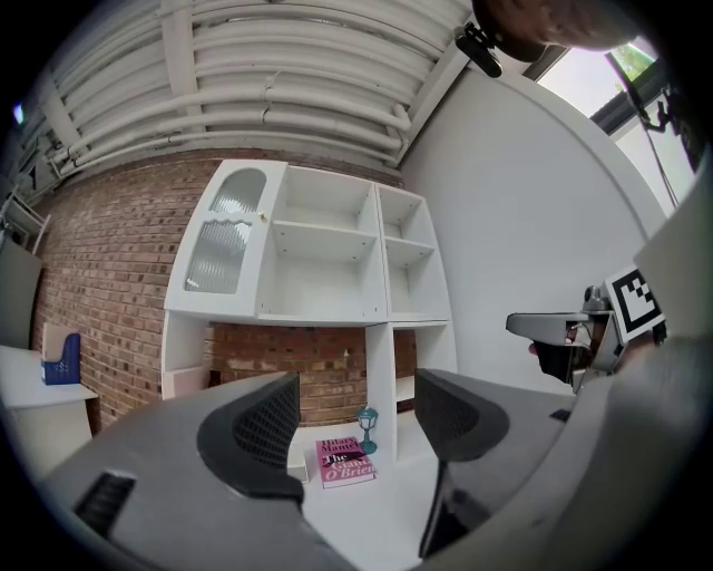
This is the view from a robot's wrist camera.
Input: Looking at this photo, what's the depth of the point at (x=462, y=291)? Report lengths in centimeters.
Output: 75.6
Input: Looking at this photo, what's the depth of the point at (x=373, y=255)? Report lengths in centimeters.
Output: 66.1
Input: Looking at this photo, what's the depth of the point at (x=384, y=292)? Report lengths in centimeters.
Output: 57.3
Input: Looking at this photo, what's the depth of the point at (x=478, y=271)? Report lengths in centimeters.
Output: 68.1
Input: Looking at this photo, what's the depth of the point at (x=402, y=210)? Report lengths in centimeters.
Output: 89.9
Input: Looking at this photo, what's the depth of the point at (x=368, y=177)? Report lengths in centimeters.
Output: 124.2
